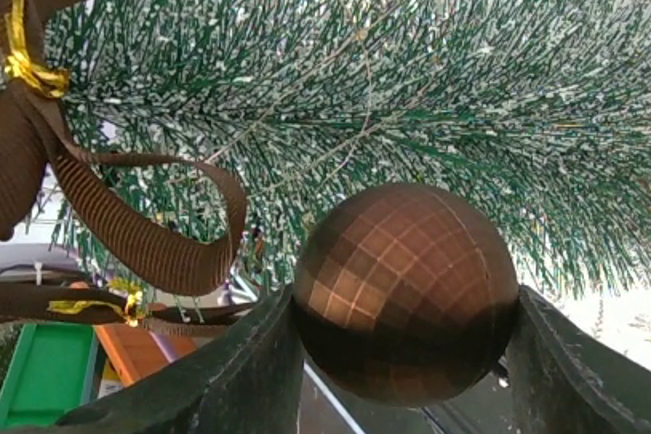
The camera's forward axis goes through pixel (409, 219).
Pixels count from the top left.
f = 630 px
Roughly where is the tree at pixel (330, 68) relative to the camera, in cm? Use x right, y down, z forward for the axes and give x, y, z. -> (-2.2, -4.2, 17.5)
Camera-frame coordinates of the brown faceted bauble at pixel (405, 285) (x right, y down, z forward), in cm? -> (-0.1, 1.3, 12.2)
